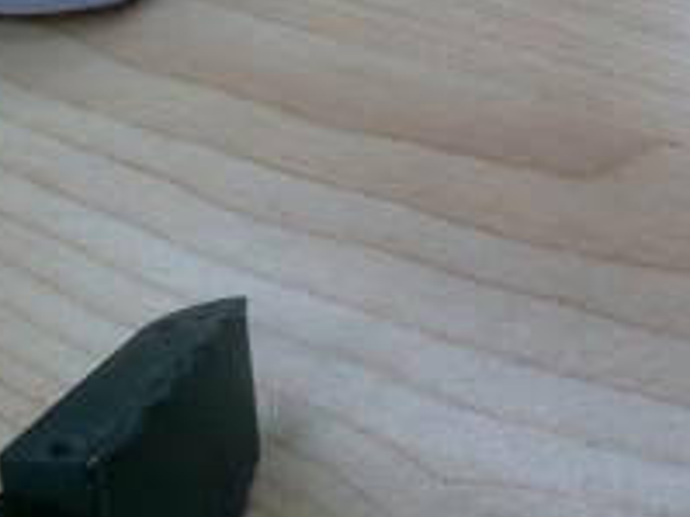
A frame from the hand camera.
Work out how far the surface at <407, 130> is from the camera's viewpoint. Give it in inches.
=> about 5.2 in
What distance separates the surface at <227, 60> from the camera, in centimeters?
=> about 14.6 cm
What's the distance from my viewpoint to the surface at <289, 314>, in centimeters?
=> about 11.6 cm
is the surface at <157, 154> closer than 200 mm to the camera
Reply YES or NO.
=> YES
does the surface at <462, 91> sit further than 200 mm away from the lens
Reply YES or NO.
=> NO
